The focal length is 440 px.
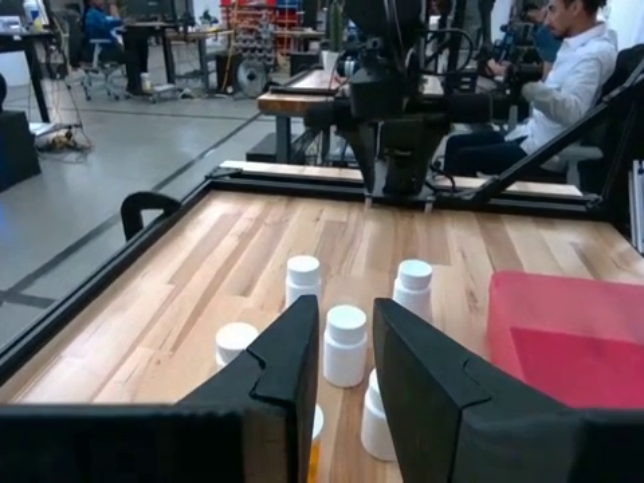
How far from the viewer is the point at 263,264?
608mm

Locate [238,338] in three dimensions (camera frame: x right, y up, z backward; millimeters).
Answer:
(-70, -81, -362)

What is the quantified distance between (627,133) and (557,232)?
0.18m

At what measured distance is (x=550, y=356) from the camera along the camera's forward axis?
1.496ft

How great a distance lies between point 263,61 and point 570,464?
212.81 inches

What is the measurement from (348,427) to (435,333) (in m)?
0.32

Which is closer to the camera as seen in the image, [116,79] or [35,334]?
[35,334]

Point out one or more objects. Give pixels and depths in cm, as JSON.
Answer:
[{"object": "bottles", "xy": [346, 341], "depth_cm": 38.5}]

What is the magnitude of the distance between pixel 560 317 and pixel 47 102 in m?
4.97

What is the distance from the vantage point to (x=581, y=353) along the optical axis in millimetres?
459

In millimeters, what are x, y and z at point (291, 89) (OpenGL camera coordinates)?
(-127, 635, -1811)

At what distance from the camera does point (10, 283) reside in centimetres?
197.5

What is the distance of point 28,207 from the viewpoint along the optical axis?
2724 millimetres

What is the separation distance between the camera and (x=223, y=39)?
5146 mm

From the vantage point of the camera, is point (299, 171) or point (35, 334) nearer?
point (35, 334)

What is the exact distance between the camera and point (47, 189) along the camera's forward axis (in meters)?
2.97

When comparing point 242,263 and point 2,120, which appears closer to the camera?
point 242,263

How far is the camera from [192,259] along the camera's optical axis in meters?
0.61
